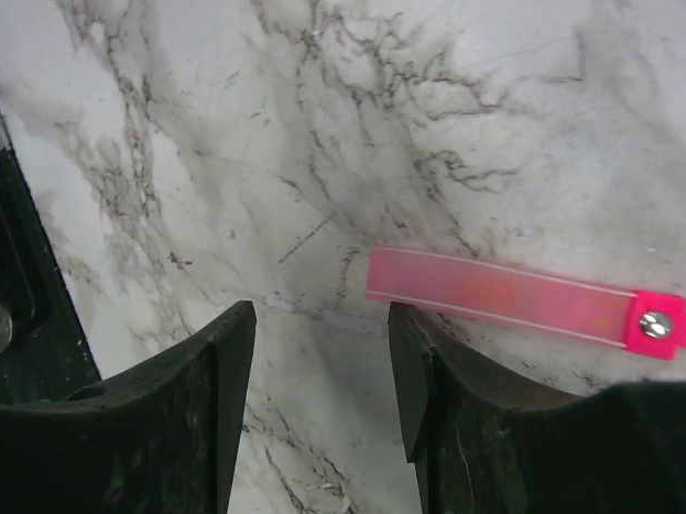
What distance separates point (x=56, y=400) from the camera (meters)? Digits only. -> 0.237
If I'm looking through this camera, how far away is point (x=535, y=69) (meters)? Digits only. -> 0.144
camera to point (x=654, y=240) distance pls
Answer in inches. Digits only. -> 5.1
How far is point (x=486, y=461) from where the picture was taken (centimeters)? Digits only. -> 6.0
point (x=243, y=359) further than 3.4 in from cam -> yes
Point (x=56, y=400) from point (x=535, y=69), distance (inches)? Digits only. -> 11.0
